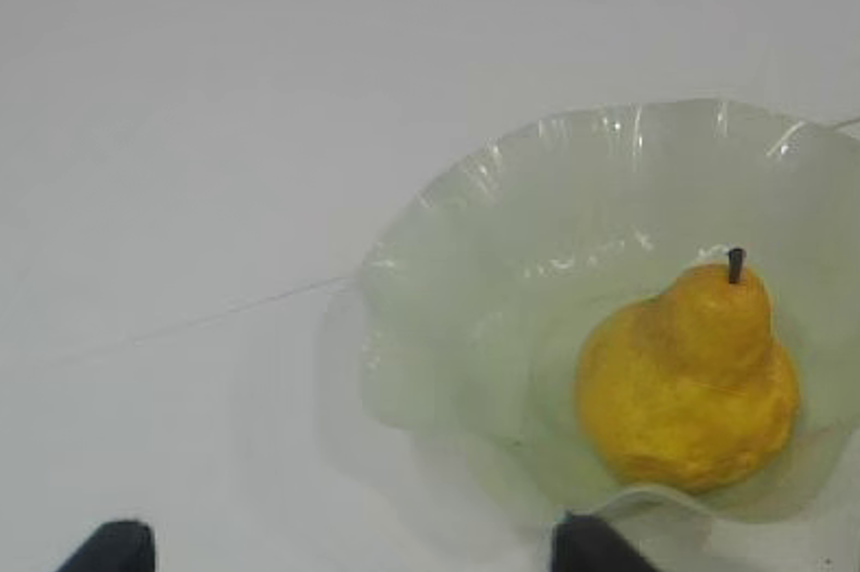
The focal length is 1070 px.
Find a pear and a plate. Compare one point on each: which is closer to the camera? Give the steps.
Pear: pixel (688, 380), depth ≈ 35.1 cm
Plate: pixel (503, 260), depth ≈ 47.1 cm
Compare the depths: 35.1 < 47.1
Closer: pear
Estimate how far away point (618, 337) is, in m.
0.373
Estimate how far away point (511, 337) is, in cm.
46.0
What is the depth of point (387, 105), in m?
0.611
